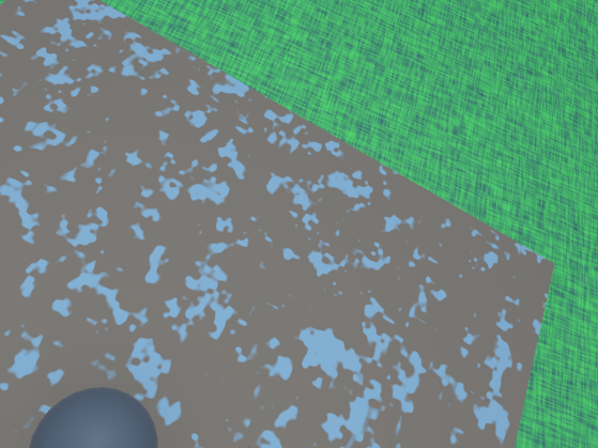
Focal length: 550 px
1. Compare the depth of the spot at pixel (x=215, y=70) and the spot at pixel (x=564, y=175). Which is farther? Answer in a sentence.
Of the two, the spot at pixel (x=215, y=70) and the spot at pixel (x=564, y=175), the farther is the spot at pixel (x=564, y=175).
2. Report the depth value at the spot at pixel (x=97, y=390). Report lengths in metres. Answer in a sentence.
The distance between the lens and the spot at pixel (x=97, y=390) is 0.176 metres.
3. What's the distance to the spot at pixel (x=117, y=188) from the camera position? Report lengths in metres. Answer in a sentence.
Relative to the camera, the spot at pixel (x=117, y=188) sits at a depth of 0.235 metres.
4. How far off is the ball located at (x=94, y=437) from whoever took this picture? Report lengths in metres. Answer in a sentence.
Measured from the camera, the ball located at (x=94, y=437) is 0.160 metres away.
5. Less than 0.5 metres between the lens and the spot at pixel (x=593, y=31)?
yes
6. Quick one: depth of the spot at pixel (x=493, y=388)? Report lengths in metres. Answer in a sentence.
The range from the camera to the spot at pixel (x=493, y=388) is 0.251 metres.
7. What depth would a depth sensor at the camera report for the spot at pixel (x=485, y=299)? Report lengths in metres. Answer in a sentence.
From the lens, the spot at pixel (x=485, y=299) is about 0.269 metres away.
